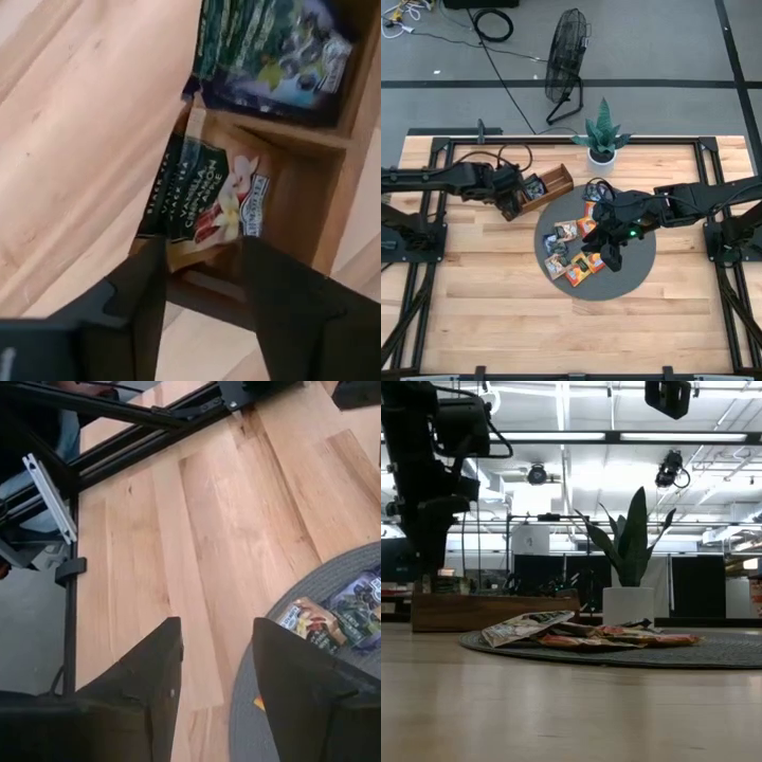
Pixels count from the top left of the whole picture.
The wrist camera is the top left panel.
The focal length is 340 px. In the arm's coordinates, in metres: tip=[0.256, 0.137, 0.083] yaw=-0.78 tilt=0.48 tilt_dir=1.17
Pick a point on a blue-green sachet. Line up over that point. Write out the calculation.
Blue-green sachet: pixel (267, 53)
Going straight down, the gripper lands at: (217, 245)
Gap right in the image ≈ 0.024 m
Gap up in the image ≈ 0.087 m
Image right, in the arm's axes = (cos(yaw), sin(yaw)) = (cos(-0.78), sin(-0.78)) = (0.711, -0.703)
Image up, in the arm's axes = (-sin(yaw), cos(yaw)) = (0.703, 0.711)
Move = gap right · image right + gap up · image up = 0.024 · (0.711, -0.703) + 0.087 · (0.703, 0.711) = (0.078, 0.045) m
Target = tip + move = (0.256, 0.137) + (0.078, 0.045) = (0.334, 0.182) m
Length of the move = √(0.078² + 0.045²) = 0.090 m
Already lined up (within 0.02 m)? 0.090 ≥ 0.02, so no
